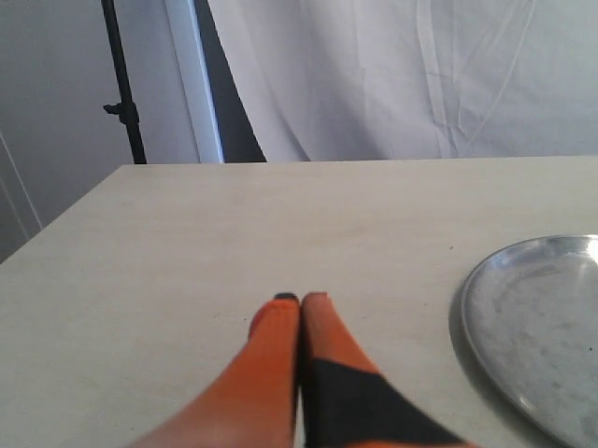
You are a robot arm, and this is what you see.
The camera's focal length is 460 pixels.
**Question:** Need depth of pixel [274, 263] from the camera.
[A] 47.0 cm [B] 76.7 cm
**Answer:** A

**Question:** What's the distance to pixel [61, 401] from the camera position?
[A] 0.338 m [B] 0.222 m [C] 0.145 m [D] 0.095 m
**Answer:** A

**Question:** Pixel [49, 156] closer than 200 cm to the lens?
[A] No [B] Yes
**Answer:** B

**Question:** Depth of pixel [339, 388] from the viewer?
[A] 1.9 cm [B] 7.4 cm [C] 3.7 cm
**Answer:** B

